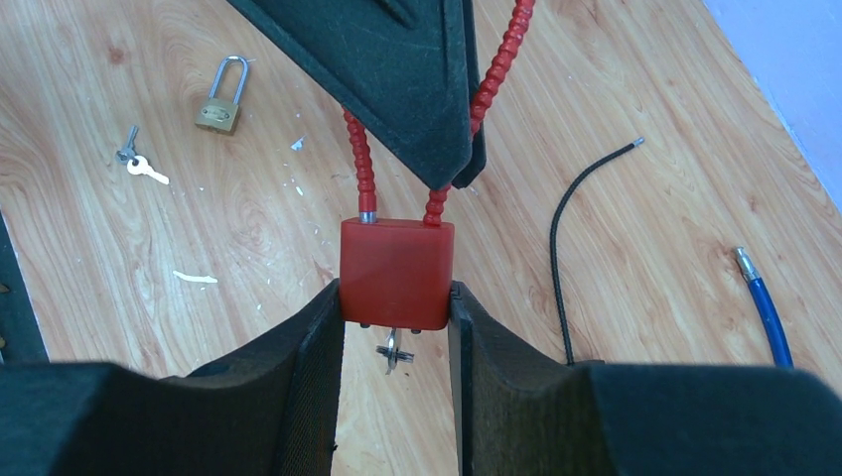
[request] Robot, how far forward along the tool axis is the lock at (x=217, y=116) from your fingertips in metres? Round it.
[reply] Approximately 0.22m
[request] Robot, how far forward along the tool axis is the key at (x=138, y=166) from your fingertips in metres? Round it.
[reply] Approximately 0.18m
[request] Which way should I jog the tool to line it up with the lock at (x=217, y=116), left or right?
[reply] Left
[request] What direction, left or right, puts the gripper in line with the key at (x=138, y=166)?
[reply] Left
